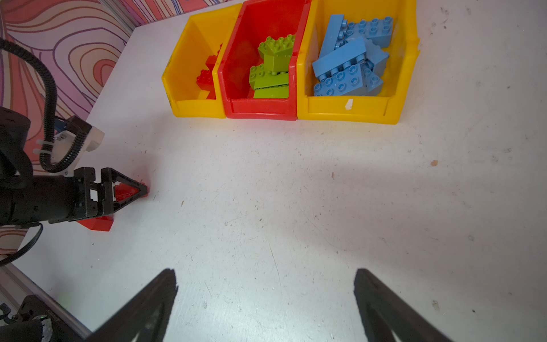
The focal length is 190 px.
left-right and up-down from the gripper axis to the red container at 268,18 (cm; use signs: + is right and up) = +1.4, +15.6
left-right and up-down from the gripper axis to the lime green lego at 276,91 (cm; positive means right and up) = +2.3, +5.5
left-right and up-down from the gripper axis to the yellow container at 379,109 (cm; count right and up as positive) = +13.7, +4.5
